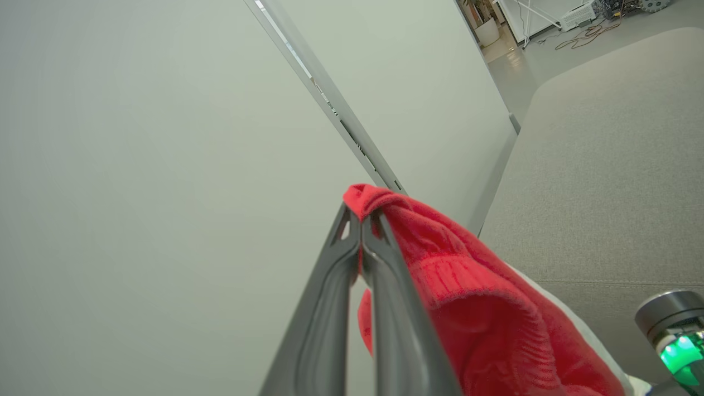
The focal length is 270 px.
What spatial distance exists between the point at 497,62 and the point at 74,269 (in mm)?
4720

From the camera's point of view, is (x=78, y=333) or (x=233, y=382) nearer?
(x=78, y=333)

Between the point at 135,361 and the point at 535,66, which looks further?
the point at 535,66

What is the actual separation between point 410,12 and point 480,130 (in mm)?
576

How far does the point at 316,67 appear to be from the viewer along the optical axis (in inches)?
27.68

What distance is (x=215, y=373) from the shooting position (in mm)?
483

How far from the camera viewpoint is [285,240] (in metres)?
0.597

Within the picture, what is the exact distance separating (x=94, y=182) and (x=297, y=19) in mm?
582

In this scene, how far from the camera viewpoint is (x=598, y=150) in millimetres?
594

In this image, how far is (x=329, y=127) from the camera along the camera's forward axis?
2.327 feet

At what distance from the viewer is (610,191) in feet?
1.611

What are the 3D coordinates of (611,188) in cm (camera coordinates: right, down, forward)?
(49.4, -1.7, 49.5)

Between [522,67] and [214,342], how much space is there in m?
3.811

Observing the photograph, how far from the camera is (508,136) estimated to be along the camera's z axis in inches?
54.98

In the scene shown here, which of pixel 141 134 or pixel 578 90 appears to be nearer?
pixel 141 134

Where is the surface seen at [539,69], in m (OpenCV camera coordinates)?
(1.912, -1.304, 2.644)

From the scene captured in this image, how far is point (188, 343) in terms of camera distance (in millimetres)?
464

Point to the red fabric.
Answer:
(469, 294)
